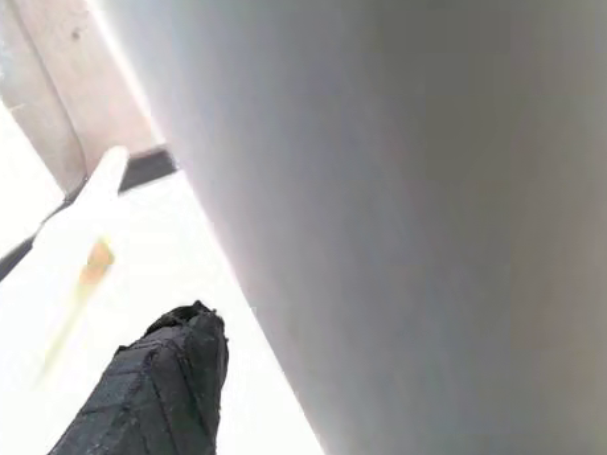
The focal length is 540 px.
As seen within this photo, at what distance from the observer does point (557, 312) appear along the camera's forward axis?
0.052m

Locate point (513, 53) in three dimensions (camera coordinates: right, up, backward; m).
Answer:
(0.017, 0.014, -0.042)

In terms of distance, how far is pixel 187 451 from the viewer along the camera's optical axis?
0.077m

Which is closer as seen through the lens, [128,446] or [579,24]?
[579,24]

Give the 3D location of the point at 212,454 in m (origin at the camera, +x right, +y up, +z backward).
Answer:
(-0.014, -0.035, -0.084)

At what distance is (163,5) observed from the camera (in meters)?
0.047

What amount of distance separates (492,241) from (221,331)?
0.202 ft

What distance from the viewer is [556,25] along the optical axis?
42 mm

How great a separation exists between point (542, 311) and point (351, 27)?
0.033 m

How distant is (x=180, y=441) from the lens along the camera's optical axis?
3.00 inches

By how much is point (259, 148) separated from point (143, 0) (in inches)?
0.64

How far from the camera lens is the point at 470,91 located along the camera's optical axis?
43mm

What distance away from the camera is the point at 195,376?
8.4 cm

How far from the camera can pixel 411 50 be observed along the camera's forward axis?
0.137 ft

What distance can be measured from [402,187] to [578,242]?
0.060 feet

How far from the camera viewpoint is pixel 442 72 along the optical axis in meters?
0.042

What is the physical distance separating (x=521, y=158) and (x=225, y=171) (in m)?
0.028

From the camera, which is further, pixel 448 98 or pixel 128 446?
pixel 128 446

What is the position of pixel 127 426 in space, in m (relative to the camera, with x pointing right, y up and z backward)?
(-0.021, -0.024, -0.065)

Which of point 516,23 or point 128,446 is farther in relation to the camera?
point 128,446

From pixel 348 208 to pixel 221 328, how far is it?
0.056m
